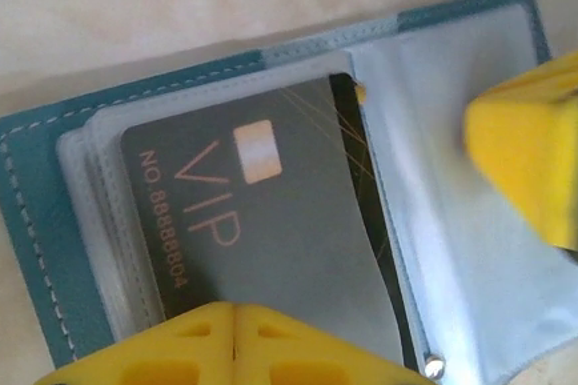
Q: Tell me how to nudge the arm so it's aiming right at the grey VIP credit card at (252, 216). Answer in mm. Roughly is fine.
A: right: 4 / up: 10
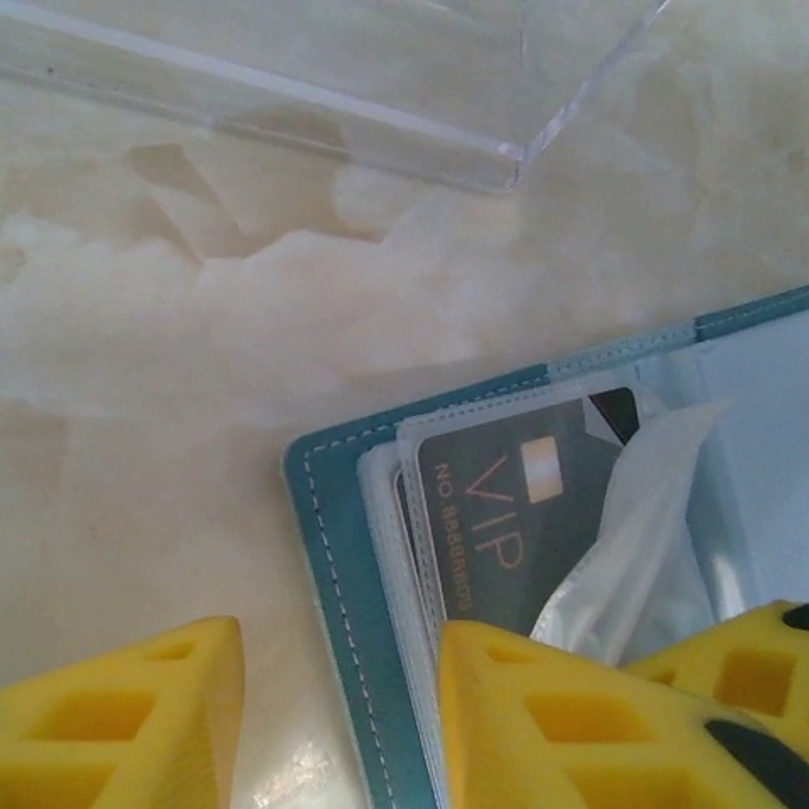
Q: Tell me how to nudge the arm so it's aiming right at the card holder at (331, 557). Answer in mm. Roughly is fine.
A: left: 2 / up: 2
